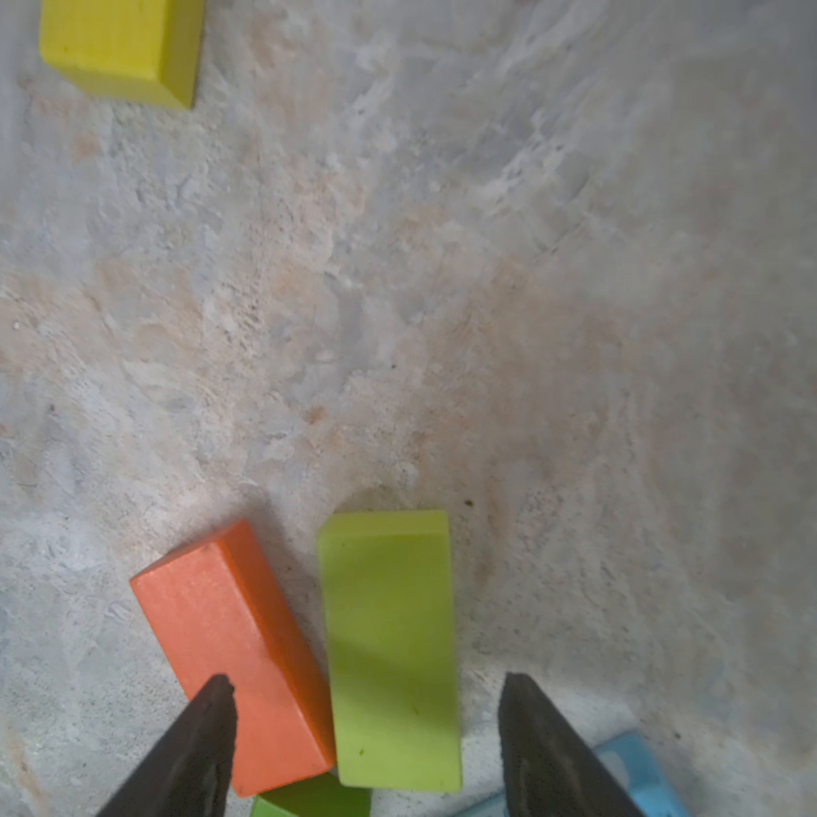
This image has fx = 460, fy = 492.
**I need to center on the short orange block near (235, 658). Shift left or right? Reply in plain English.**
For the short orange block near (235, 658), it's left.

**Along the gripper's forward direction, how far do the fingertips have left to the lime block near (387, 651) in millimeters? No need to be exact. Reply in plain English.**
12 millimeters or so.

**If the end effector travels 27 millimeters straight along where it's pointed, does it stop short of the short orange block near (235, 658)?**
no

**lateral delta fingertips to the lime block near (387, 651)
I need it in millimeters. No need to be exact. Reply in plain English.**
It comes to 4 millimeters to the right.

